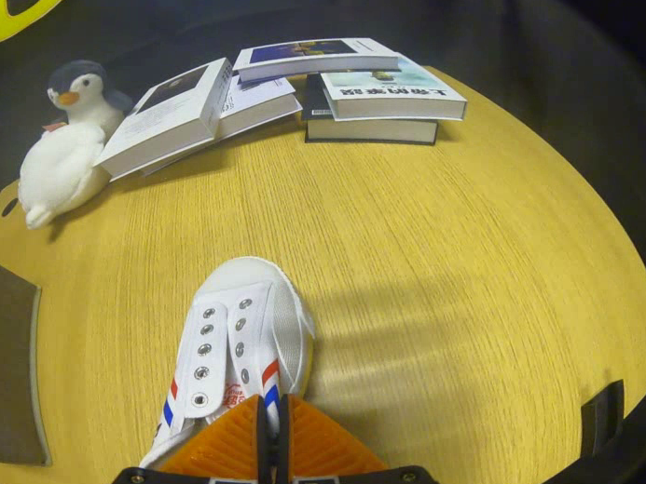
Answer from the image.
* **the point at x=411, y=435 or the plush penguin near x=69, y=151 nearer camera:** the point at x=411, y=435
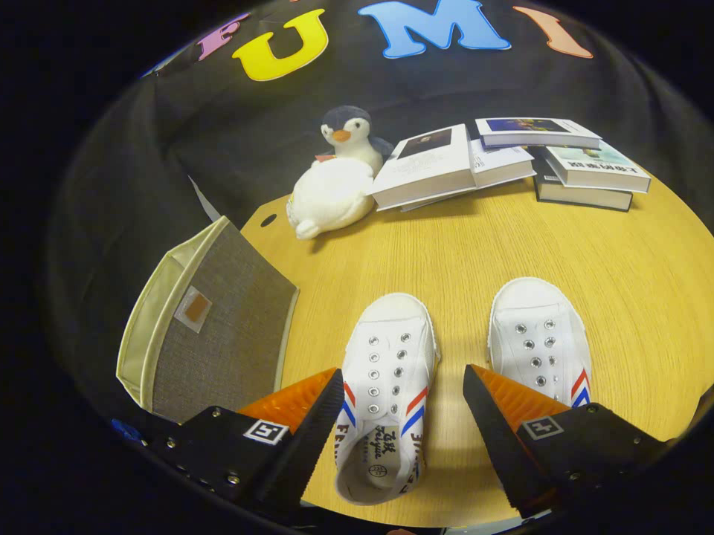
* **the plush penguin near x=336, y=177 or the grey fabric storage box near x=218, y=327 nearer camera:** the grey fabric storage box
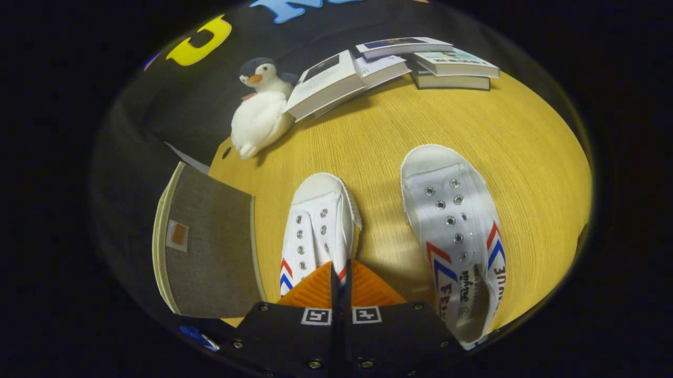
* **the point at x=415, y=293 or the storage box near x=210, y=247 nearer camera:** the point at x=415, y=293
